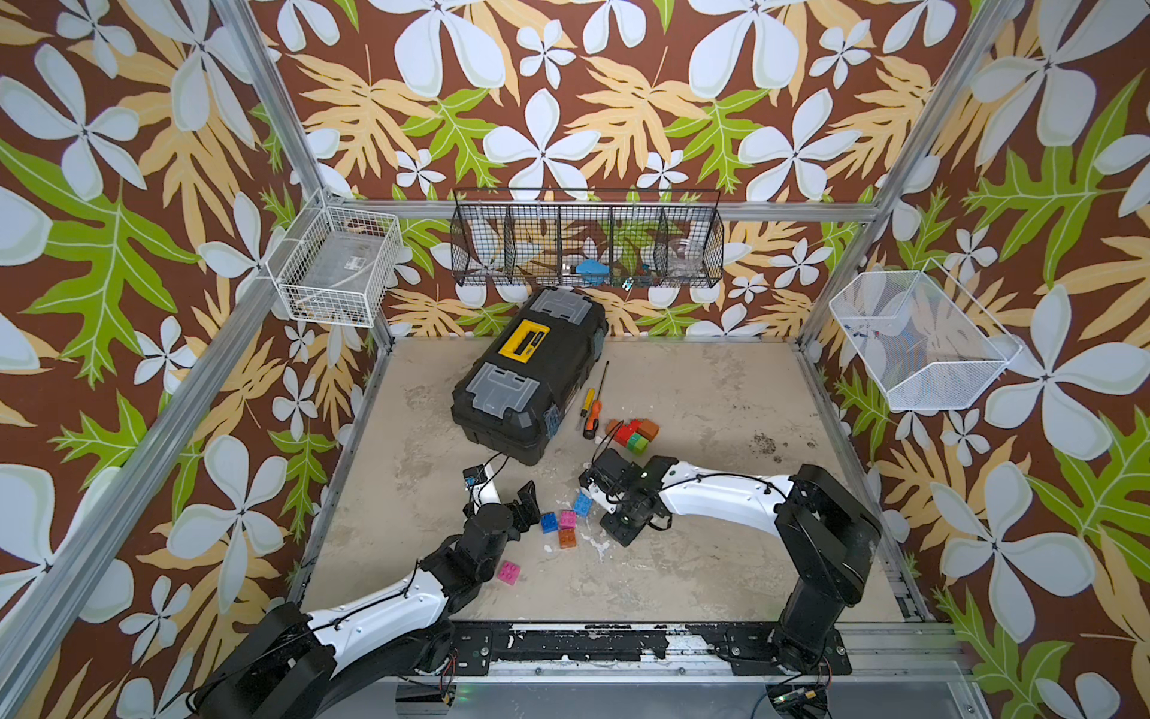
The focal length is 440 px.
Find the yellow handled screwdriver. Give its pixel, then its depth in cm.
(590, 396), 109.2 cm
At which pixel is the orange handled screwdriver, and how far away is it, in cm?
(594, 413), 106.0 cm
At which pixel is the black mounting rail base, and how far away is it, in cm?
(479, 649), 75.5 cm
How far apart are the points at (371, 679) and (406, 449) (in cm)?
52.3
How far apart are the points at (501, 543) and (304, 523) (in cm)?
50.4
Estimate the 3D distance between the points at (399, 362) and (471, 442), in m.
0.359
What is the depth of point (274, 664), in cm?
47.0
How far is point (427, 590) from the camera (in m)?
0.590
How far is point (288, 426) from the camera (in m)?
0.856
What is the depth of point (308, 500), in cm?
91.4
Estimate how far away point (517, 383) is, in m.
0.898
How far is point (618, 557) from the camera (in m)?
0.864
